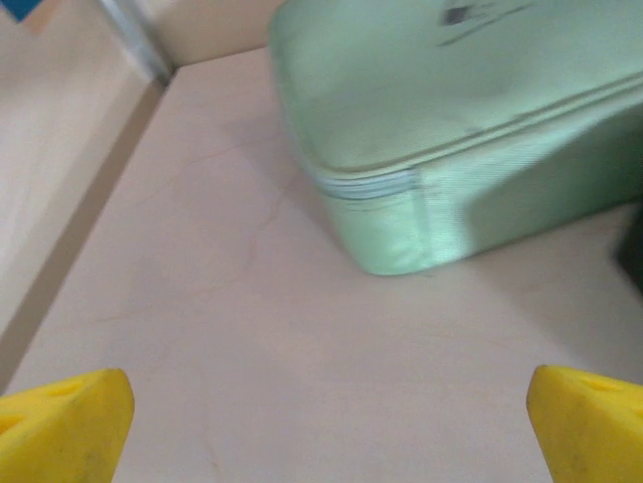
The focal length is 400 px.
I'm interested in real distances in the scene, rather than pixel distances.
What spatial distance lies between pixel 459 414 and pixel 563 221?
12.6cm

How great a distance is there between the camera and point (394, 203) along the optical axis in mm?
191

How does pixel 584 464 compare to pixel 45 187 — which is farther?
pixel 45 187

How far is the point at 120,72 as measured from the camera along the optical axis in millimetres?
493

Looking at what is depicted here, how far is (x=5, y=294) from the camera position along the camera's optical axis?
35.4cm

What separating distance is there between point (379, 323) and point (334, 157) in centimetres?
10.5

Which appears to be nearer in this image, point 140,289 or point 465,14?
point 465,14

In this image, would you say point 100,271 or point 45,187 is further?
point 45,187

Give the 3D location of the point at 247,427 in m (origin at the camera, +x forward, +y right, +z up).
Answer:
(0.229, -0.044, -0.110)

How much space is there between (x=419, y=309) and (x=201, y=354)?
14.7 centimetres

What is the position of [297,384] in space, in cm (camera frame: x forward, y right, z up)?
(23.4, -1.5, -8.7)

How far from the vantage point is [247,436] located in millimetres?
226

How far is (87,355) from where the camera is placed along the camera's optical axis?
0.967 feet

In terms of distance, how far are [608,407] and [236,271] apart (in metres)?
0.26

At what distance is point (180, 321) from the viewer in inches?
11.30

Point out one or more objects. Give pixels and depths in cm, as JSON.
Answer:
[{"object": "green case", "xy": [452, 131], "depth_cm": 18.4}]

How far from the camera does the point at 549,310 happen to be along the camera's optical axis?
21.5cm

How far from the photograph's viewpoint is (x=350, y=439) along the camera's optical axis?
21.0 cm
